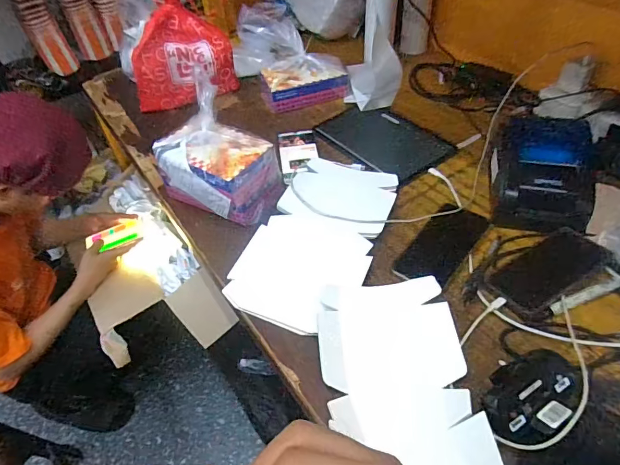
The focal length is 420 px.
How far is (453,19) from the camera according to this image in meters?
1.019

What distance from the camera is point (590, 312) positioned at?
0.558 meters

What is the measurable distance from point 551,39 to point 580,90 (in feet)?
0.656

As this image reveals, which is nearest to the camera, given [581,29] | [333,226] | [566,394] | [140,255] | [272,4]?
[566,394]

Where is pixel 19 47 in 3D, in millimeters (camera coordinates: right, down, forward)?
(-1180, -749, 1630)

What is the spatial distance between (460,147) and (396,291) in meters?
0.376

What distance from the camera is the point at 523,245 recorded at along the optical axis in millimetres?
638

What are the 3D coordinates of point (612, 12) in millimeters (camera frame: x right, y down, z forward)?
(569, -416, 831)

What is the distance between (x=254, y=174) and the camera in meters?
0.661

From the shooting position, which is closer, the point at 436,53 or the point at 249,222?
the point at 249,222

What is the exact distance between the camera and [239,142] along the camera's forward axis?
0.675 meters

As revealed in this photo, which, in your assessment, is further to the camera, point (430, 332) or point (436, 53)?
point (436, 53)

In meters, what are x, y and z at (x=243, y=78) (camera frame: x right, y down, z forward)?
(-0.170, -0.390, 1.057)

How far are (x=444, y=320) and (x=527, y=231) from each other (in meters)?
0.212

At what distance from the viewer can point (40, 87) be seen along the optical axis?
4.605 feet

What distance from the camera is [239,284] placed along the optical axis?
61.6 centimetres

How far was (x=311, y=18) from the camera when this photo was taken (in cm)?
109.1

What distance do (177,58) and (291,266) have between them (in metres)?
0.551

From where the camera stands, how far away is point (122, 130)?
0.918 m

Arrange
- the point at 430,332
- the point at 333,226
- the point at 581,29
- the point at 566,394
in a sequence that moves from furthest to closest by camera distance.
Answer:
the point at 581,29
the point at 333,226
the point at 430,332
the point at 566,394

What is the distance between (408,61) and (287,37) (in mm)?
294

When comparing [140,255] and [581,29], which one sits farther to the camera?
[140,255]

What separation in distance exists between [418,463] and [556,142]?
1.634 ft
